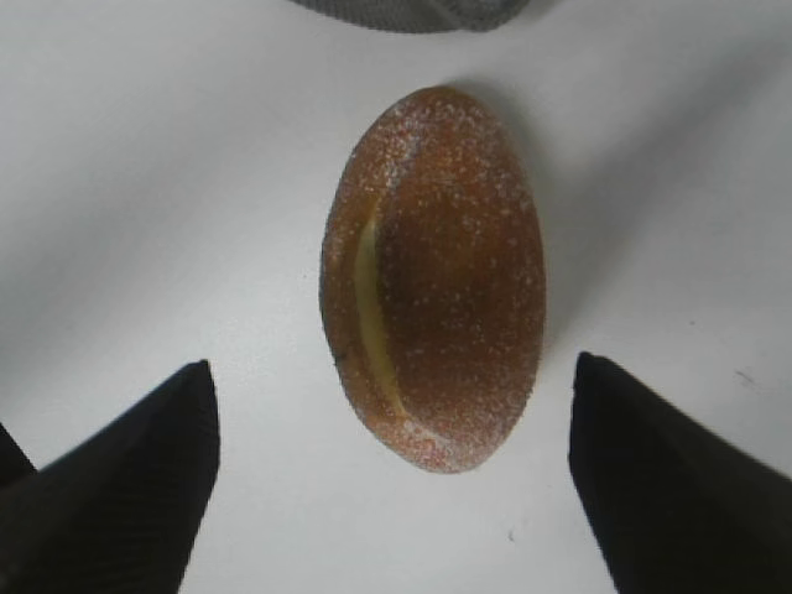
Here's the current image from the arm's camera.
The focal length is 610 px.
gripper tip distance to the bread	0.041 m
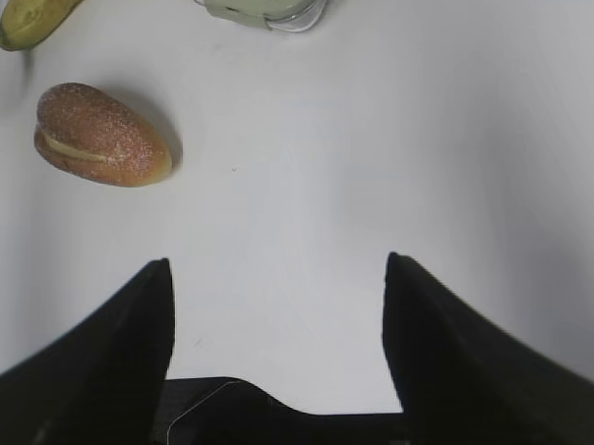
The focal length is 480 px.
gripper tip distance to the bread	0.244 m
